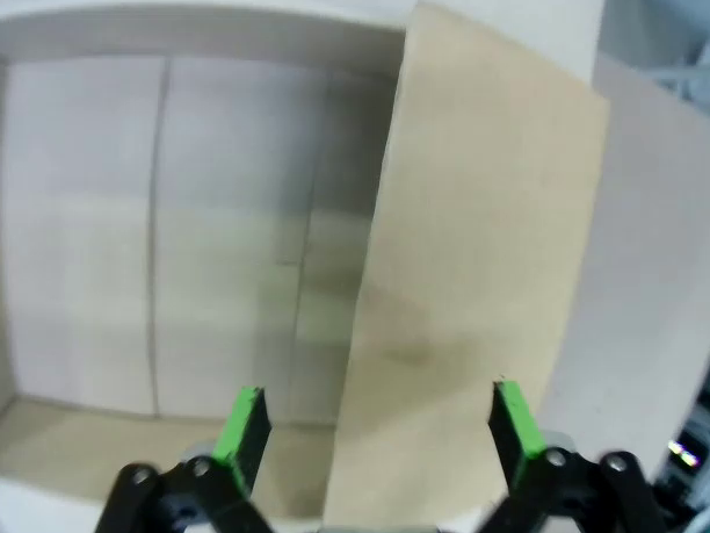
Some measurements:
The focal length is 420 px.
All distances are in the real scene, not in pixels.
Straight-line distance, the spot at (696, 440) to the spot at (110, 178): 2022 millimeters.
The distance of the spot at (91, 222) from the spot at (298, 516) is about 218 millimeters.
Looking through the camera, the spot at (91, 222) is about 229 millimeters away.
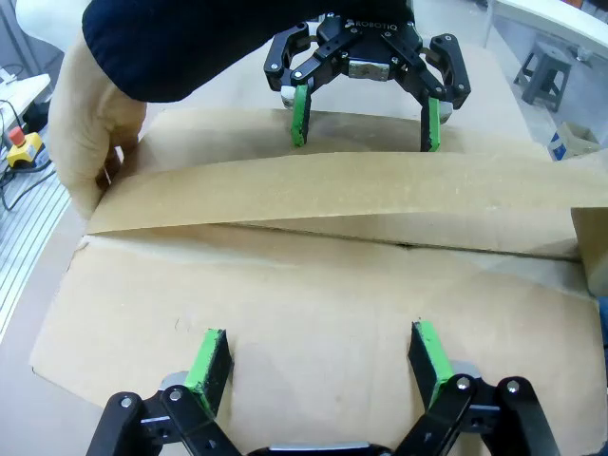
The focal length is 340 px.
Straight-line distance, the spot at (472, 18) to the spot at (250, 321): 3667 millimeters.
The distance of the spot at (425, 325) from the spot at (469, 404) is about 50 millimeters.
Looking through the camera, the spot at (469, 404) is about 86 millimeters away.
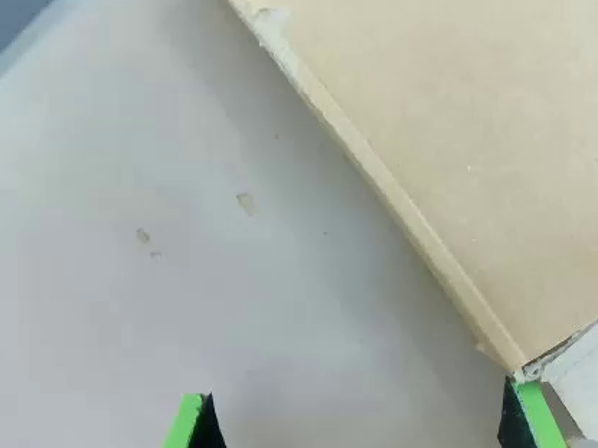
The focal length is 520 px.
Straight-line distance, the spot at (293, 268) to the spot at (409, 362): 70 millimeters.
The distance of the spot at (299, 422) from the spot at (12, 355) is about 181 millimeters.
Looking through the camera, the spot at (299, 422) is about 237 millimeters away.
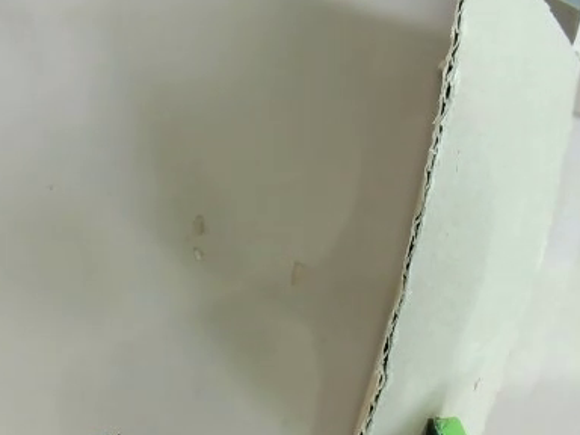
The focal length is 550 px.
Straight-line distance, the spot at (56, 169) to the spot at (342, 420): 213 millimeters.
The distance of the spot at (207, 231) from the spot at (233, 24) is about 101 millimeters.
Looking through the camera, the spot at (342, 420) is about 309 millimeters away.
